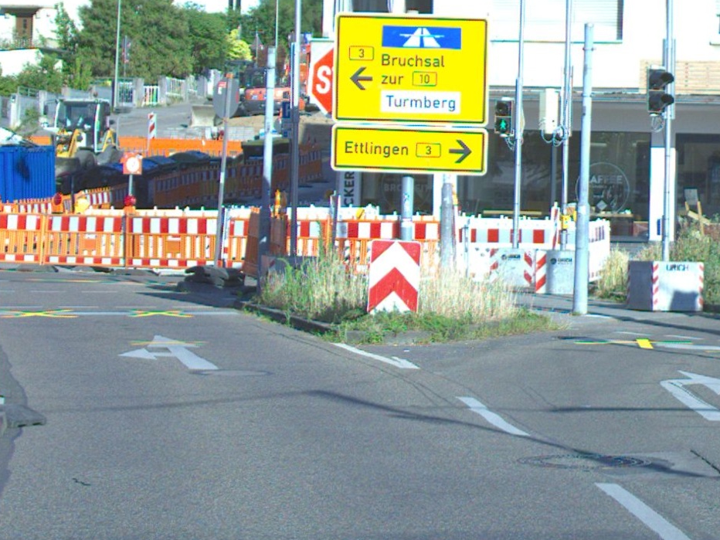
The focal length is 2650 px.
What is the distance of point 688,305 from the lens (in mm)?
32525

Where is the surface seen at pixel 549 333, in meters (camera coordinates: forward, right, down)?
(28.18, 2.02, 0.67)

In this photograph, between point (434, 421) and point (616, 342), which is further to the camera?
point (616, 342)

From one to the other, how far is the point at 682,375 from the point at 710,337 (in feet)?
19.0

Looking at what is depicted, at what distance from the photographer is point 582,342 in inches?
1054

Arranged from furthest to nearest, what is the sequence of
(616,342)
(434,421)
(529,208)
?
(529,208), (616,342), (434,421)

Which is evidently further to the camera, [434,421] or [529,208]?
[529,208]

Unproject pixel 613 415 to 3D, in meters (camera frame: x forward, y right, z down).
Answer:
(18.70, 1.79, 1.02)

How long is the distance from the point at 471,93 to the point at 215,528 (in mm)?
17543

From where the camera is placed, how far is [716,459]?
15.4m

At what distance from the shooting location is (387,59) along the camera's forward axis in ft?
95.4

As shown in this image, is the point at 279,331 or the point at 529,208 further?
the point at 529,208

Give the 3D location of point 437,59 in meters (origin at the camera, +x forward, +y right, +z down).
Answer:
(29.07, 0.85, -2.30)

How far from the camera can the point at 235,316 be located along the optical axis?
101ft

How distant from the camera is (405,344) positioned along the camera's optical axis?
26431 millimetres

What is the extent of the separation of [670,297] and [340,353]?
9.00 m

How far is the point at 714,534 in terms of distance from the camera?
39.1 feet

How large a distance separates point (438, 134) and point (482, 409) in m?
10.5

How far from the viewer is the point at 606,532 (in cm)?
1178

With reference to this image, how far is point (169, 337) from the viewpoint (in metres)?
26.3

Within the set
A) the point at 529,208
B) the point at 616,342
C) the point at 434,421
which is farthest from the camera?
the point at 529,208

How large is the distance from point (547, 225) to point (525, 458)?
30.4 meters

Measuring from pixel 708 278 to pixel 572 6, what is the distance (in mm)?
17572
